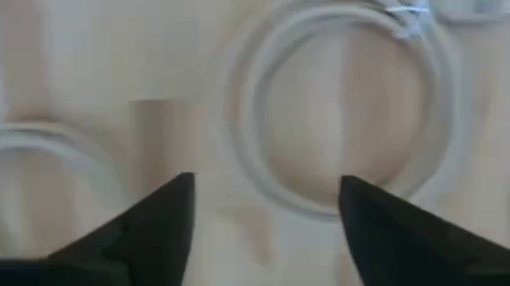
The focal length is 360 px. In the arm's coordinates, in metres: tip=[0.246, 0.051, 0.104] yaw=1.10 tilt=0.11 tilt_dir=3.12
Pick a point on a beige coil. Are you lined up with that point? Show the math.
Beige coil: at (345, 102)
Going straight down, the gripper lands at: (261, 109)
Error right in the picture ≈ 0.051 m
Error up in the picture ≈ 0.005 m
Picture right, in the arm's axes = (cos(yaw), sin(yaw)) = (cos(1.10), sin(1.10)) = (0.454, 0.891)
Picture up, in the arm's axes = (-sin(yaw), cos(yaw)) = (-0.891, 0.454)
Move = error right · picture right + error up · picture up = 0.051 · (0.454, 0.891) + 0.005 · (-0.891, 0.454) = (0.019, 0.048) m
New position = tip + move = (0.246, 0.051) + (0.019, 0.048) = (0.265, 0.099) m
Distance to move = √(0.019² + 0.048²) = 0.052 m
Lined up (within 0.02 m)? 0.052 ≥ 0.02, so no
